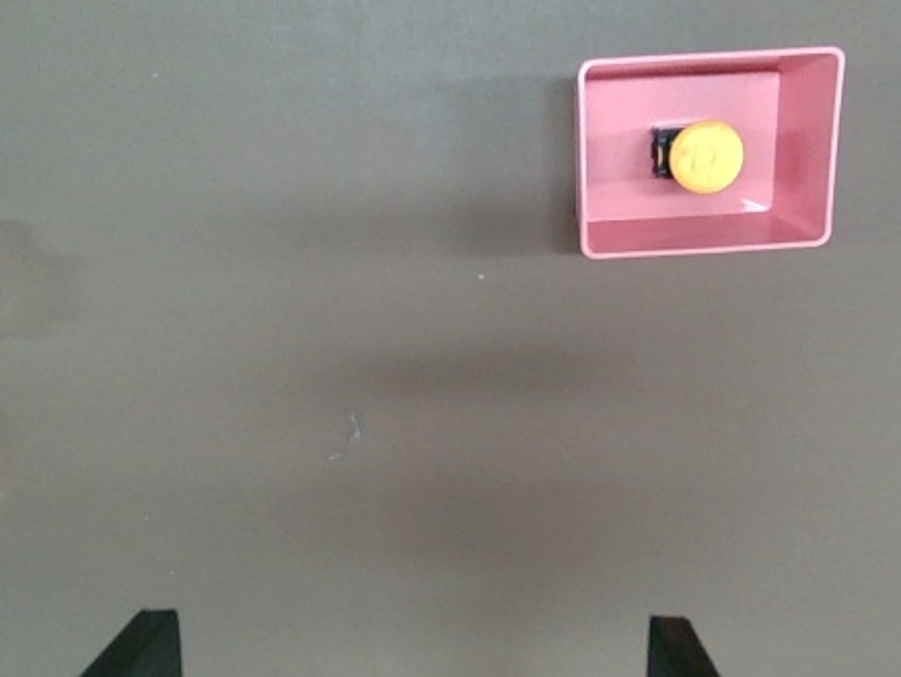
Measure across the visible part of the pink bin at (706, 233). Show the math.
Real size ≈ 14.9 cm
Opposite edges: (579, 160), (835, 146)
Size in pixels = √((835 − 579)² + (160 − 146)²) = 256 px
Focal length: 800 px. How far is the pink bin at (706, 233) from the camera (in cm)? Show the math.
Distance from the camera = focal length × real size ÷ size in pixels = 800 × 14.9 ÷ 256 = 46.6 cm
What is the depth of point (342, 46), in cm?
48.1
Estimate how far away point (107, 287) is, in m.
0.522
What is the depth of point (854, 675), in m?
0.634
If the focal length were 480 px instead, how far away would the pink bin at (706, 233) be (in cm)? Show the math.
Distance from the camera = focal length × real size ÷ size in pixels = 480 × 14.9 ÷ 256 = 27.9 cm
